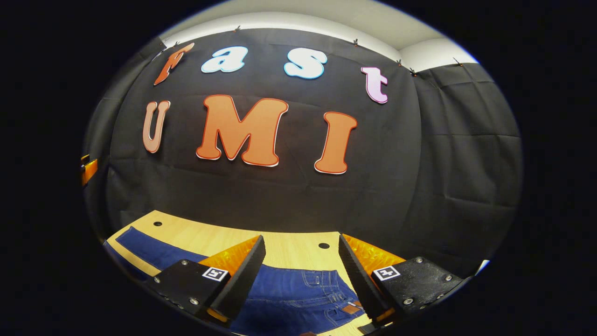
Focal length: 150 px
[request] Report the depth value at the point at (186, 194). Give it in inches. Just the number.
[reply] 23.4
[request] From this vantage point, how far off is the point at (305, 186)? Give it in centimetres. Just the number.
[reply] 68.0
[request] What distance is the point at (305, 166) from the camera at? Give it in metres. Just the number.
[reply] 0.648
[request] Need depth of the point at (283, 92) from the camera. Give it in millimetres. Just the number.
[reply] 521
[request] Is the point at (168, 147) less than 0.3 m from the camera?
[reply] No.
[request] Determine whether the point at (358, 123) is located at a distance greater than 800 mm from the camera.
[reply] No.
